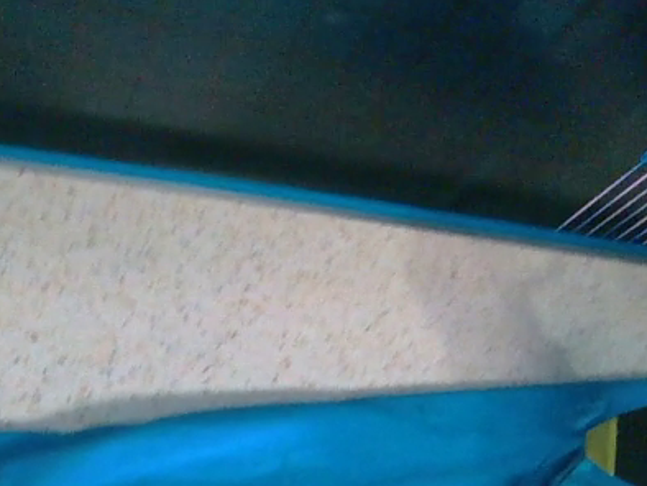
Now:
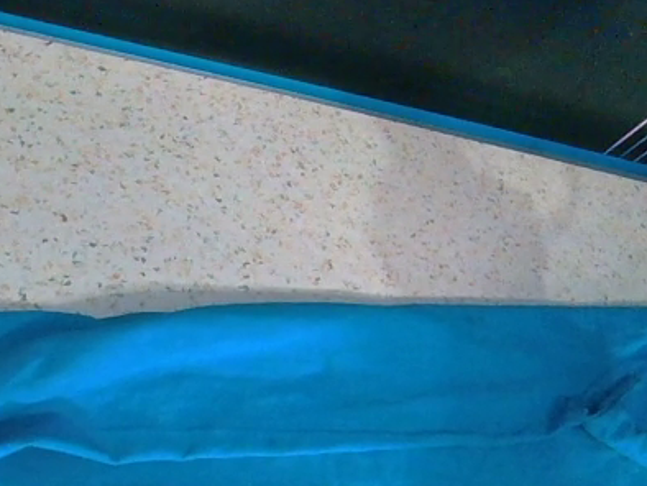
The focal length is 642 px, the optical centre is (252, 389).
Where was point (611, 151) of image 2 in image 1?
[562, 229]
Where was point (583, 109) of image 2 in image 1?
[531, 195]
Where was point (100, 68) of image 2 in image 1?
[69, 191]
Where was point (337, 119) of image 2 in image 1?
[294, 220]
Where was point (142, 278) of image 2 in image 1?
[108, 390]
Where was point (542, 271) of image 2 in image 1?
[494, 353]
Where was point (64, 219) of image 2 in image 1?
[35, 338]
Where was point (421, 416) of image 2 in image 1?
out of view
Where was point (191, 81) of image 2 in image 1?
[154, 196]
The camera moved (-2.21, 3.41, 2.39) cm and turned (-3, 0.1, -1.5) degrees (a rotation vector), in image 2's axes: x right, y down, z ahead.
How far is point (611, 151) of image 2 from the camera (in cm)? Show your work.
Same point in image 1: (562, 229)
Lens distortion: small
Without the rotation = (562, 229) rotated by (3, -0.1, 1.5) degrees = (570, 201)
Shift in y = 201 - 151 = 50 px
Pixels from centre = 201 - 389 = -188 px
Depth = (focal length * move down - pixels from centre * move ahead) / shift = (642 * 3.41 - (-188) * 2.39) / 50 = (2189.22 - (-449.32)) / 50 = 2638.54 / 50 = 52.8 cm
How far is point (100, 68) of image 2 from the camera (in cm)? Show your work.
Same point in image 1: (69, 191)
Lens distortion: small
Without the rotation = (69, 191) rotated by (3, -0.1, 1.5) degrees = (70, 149)
Shift in y = 149 - 68 = 81 px
Pixels from centre = 149 - 389 = -240 px
Depth = (focal length * move down - pixels from centre * move ahead) / shift = (642 * 3.41 - (-240) * 2.39) / 81 = (2189.22 - (-573.6)) / 81 = 2762.82 / 81 = 34.1 cm
